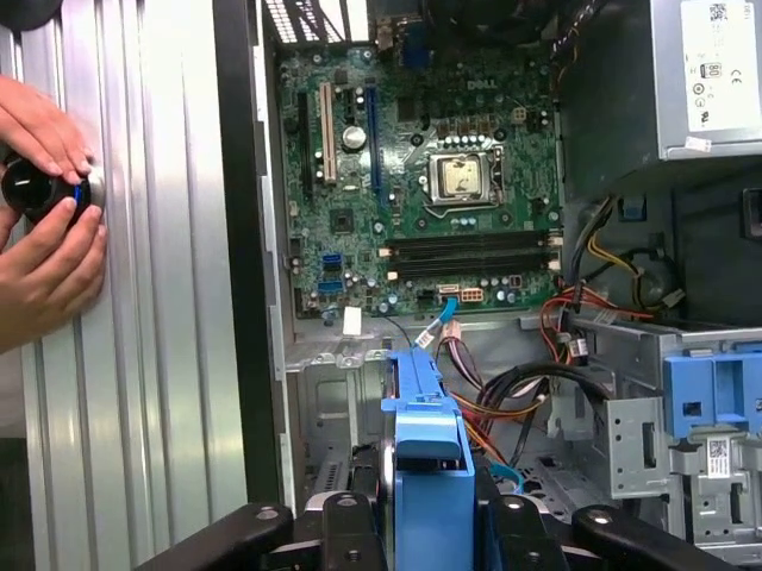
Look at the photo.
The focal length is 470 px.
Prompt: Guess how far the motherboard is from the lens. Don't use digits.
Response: Forty-two centimetres

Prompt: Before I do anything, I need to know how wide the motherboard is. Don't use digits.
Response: Twenty-four centimetres

